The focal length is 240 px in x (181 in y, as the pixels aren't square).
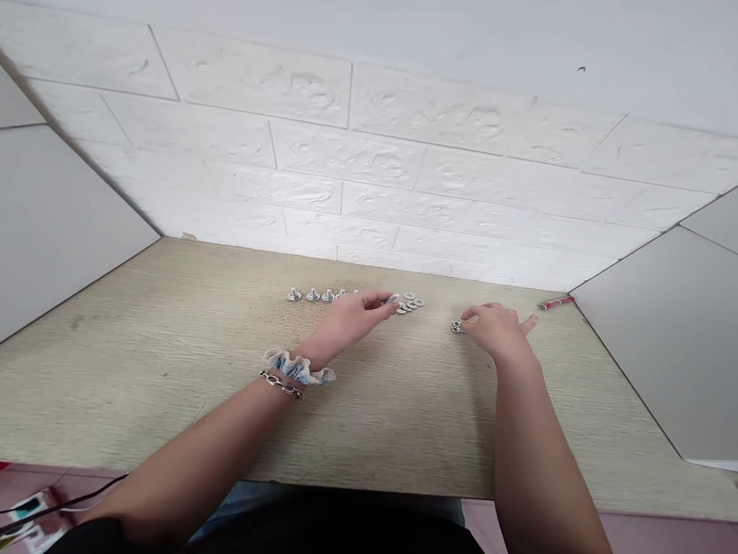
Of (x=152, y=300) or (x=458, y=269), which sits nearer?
(x=152, y=300)

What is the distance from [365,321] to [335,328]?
3.4 centimetres

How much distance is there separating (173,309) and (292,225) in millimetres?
252

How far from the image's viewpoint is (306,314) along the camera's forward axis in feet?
1.279

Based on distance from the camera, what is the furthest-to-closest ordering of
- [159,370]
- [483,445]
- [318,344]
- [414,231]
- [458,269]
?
1. [458,269]
2. [414,231]
3. [159,370]
4. [483,445]
5. [318,344]

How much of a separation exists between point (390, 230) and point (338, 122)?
0.205 metres

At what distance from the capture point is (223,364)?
0.311m

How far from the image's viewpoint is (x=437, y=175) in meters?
0.337

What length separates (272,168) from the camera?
357mm

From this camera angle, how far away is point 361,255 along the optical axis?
49.5 centimetres

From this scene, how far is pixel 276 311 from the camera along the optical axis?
1.274ft

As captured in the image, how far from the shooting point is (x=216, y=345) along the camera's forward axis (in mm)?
332

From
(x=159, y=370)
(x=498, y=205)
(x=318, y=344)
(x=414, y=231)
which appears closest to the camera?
(x=318, y=344)

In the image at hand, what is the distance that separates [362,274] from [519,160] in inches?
13.21

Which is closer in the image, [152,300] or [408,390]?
[408,390]

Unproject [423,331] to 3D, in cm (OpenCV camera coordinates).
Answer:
(8.9, 11.8, 39.4)

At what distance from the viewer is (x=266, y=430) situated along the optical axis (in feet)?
0.730

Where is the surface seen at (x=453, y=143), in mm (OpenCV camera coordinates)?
(105, -217, 300)

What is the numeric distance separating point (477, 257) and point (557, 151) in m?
0.232

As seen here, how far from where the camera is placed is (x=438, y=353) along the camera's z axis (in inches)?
14.19

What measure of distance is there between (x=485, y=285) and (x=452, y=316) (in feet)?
0.507

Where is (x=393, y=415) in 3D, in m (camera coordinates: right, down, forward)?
(0.029, 0.213, 0.283)

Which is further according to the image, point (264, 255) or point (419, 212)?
point (264, 255)
